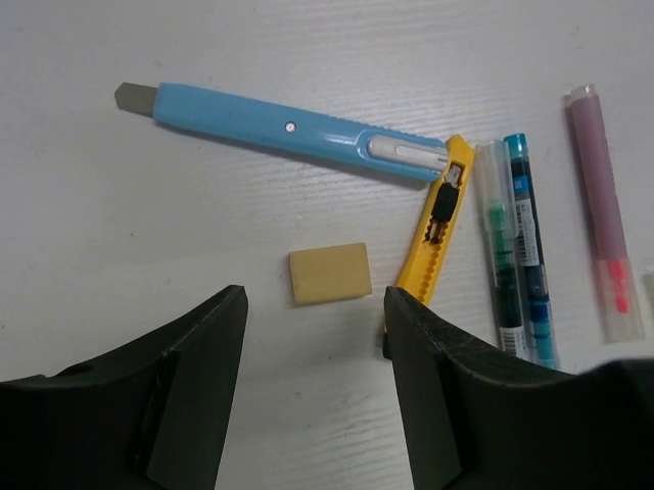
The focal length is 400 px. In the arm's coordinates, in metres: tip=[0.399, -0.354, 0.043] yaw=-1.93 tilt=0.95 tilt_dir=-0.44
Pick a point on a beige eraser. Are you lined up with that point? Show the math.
Beige eraser: at (332, 273)
Where the gripper would land if it went straight down: (311, 292)
Gap right in the image ≈ 0.009 m
Gap up in the image ≈ 0.008 m
Image right, in the arm's axes = (cos(yaw), sin(yaw)) = (cos(-1.93), sin(-1.93)) = (-0.352, -0.936)
Image up, in the arm's axes = (-sin(yaw), cos(yaw)) = (0.936, -0.352)
Move = gap right × image right + gap up × image up = 0.009 × (-0.352, -0.936) + 0.008 × (0.936, -0.352) = (0.004, -0.011) m
New position = tip + move = (0.399, -0.354) + (0.004, -0.011) = (0.403, -0.365) m
Distance to move = √(0.004² + (-0.011)²) = 0.012 m
Lined up (within 0.02 m)? 0.012 < 0.02, so yes
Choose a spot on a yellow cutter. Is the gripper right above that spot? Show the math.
Yellow cutter: at (419, 276)
Where the gripper would land if it went straight down: (311, 292)
Gap right in the image ≈ 0.048 m
Gap up in the image ≈ 0.006 m
Image right, in the arm's axes = (cos(yaw), sin(yaw)) = (cos(-1.93), sin(-1.93)) = (-0.352, -0.936)
Image up, in the arm's axes = (-sin(yaw), cos(yaw)) = (0.936, -0.352)
Move = gap right × image right + gap up × image up = 0.048 × (-0.352, -0.936) + 0.006 × (0.936, -0.352) = (-0.011, -0.047) m
New position = tip + move = (0.399, -0.354) + (-0.011, -0.047) = (0.388, -0.401) m
Distance to move = √((-0.011)² + (-0.047)²) = 0.048 m
Lined up (within 0.02 m)? 0.048 ≥ 0.02, so no
